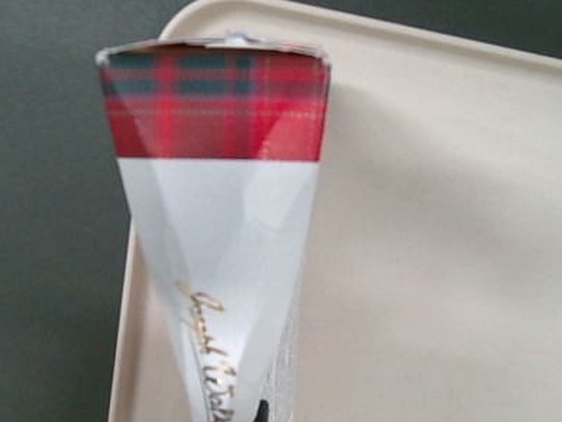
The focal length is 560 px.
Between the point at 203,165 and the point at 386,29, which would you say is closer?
the point at 203,165

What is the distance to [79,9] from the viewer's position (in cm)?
23.0

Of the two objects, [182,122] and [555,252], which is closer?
[182,122]

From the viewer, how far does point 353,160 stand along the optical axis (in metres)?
0.247

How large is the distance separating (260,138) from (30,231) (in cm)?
18.0

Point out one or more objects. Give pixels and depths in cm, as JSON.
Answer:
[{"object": "red cookie box", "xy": [220, 255], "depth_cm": 11.0}]

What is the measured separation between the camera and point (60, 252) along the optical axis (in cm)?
25.1

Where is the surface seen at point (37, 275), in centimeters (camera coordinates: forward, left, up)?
(25.3, 11.3, -3.0)

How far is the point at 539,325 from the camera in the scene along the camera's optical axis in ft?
0.887

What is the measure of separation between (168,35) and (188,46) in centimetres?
13.3

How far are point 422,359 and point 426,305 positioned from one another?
2.9cm

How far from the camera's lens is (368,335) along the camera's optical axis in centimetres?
26.6

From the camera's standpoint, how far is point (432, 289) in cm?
26.3

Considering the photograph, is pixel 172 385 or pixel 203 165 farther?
pixel 172 385

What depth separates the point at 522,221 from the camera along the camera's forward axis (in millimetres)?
258

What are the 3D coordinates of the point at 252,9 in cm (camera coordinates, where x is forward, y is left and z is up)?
(23.1, 1.2, 8.2)

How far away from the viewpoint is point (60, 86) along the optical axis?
23.6 centimetres

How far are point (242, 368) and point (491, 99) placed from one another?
0.605ft
